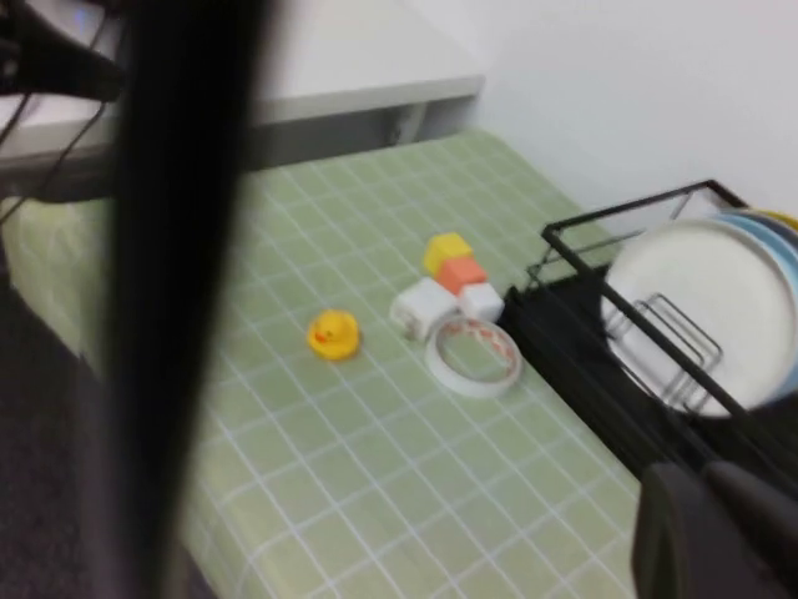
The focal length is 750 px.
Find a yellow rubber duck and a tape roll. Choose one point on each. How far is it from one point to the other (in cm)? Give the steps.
Yellow rubber duck: pixel (333, 336), depth ≈ 66.7 cm
Tape roll: pixel (500, 343), depth ≈ 72.5 cm
Gap across the image ≈ 15.6 cm
Depth gap = 72.5 - 66.7 = 5.8 cm
Total distance = √(gap across the image² + depth gap²) = √(15.6² + 5.8²) = 16.6 cm
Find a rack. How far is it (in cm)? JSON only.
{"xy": [555, 323], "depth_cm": 73.1}
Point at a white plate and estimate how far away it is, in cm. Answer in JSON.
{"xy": [721, 277], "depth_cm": 70.2}
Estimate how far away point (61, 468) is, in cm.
132.8
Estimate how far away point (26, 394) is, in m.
1.408
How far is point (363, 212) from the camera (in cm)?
80.8
